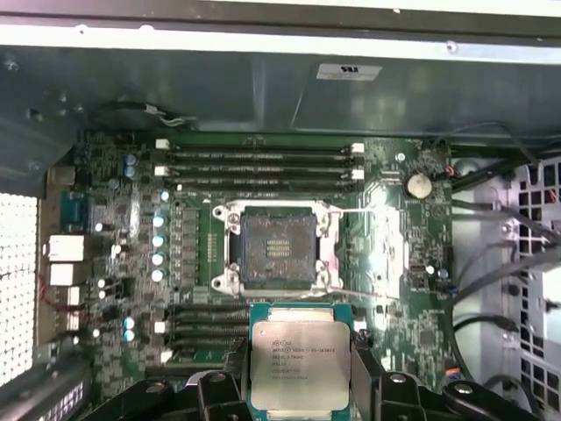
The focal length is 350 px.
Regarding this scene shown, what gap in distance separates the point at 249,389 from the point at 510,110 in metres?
0.222

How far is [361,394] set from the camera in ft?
0.414

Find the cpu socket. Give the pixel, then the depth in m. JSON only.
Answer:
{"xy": [279, 246], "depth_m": 0.274}

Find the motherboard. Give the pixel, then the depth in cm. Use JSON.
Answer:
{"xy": [202, 238], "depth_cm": 27.3}

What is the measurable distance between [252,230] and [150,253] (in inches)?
3.23

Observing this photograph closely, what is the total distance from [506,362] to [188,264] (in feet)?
0.928

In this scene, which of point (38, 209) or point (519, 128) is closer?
point (38, 209)

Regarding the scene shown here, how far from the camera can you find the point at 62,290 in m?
0.250

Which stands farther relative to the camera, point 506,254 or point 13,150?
point 506,254

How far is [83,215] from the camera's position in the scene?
0.266 meters

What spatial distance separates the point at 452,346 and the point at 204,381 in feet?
0.787

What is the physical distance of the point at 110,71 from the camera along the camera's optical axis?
0.175 metres

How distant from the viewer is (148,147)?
0.273 metres

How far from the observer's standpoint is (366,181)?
283 mm

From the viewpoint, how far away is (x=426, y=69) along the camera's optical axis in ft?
0.537

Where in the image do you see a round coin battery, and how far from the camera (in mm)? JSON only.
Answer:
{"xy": [421, 184], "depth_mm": 279}

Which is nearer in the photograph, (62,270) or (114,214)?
(62,270)

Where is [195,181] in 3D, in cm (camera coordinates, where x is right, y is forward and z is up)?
(-6.6, 27.3, 2.7)

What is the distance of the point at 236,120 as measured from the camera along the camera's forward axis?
0.252m

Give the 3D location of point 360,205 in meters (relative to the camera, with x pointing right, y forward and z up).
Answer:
(0.066, 0.281, 0.008)
